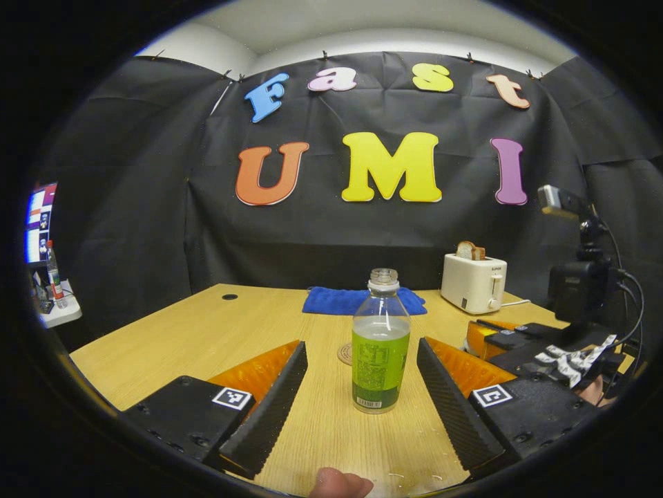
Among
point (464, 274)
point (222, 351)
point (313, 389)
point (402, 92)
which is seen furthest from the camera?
point (402, 92)

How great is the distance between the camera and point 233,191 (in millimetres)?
761

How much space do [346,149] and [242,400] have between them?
76.5 centimetres

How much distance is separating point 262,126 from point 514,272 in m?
1.187

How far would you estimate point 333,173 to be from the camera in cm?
68.6

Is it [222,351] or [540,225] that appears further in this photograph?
[540,225]

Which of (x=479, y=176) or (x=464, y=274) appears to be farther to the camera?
(x=479, y=176)

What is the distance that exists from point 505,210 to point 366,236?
511mm

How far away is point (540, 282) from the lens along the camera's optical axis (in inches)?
19.90

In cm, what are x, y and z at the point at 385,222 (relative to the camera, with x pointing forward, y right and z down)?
(65.5, 16.6, -9.4)

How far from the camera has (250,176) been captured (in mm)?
750

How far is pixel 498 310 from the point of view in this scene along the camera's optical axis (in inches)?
17.25

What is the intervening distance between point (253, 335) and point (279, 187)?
1.797 ft

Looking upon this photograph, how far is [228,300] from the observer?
0.595 metres

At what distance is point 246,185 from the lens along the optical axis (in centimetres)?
75.2

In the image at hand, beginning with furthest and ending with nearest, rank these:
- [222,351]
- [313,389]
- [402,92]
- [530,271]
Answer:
[402,92]
[530,271]
[222,351]
[313,389]

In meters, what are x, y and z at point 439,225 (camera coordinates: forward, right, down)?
(0.623, 0.338, -0.085)

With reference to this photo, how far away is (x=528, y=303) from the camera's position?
433 mm

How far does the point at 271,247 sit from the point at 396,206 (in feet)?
1.438

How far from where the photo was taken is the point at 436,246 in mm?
630

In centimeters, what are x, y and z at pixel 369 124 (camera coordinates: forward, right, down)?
(65.0, 12.0, -49.9)

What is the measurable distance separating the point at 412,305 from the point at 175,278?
2.882 feet
